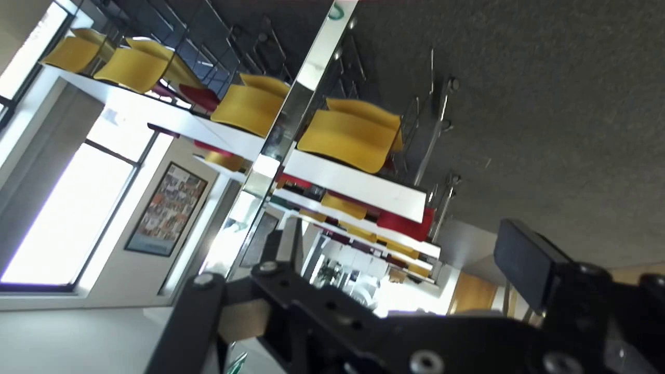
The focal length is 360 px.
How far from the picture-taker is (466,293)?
349.26 inches

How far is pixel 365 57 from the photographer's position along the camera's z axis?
2208 mm

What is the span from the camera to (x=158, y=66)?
2.21 meters

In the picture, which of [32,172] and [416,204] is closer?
[416,204]

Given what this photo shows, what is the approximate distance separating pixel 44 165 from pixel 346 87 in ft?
8.81

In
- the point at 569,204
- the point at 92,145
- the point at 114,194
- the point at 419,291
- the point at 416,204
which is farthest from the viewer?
the point at 419,291

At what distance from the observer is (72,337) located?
3426 millimetres

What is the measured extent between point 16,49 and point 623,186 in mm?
4525

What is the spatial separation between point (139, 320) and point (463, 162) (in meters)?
4.29

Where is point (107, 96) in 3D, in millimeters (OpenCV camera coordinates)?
(-1766, -725, 2859)

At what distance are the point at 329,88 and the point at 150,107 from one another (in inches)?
52.00

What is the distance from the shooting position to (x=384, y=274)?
332.48 inches

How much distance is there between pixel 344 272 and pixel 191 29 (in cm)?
674.4

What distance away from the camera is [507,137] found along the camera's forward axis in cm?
240.9

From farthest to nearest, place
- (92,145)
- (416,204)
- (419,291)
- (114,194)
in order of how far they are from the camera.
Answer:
1. (419,291)
2. (114,194)
3. (92,145)
4. (416,204)

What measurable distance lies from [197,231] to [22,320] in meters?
2.45

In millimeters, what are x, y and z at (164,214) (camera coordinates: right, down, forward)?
(-2200, 375, 4810)

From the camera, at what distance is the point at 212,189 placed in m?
5.60

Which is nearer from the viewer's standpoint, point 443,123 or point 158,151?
point 443,123

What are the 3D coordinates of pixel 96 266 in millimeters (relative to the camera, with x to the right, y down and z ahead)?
(-2733, 944, 4214)

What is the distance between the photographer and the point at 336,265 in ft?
28.01

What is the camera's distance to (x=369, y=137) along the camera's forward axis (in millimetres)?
1746

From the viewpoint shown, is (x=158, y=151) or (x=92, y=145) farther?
(x=158, y=151)
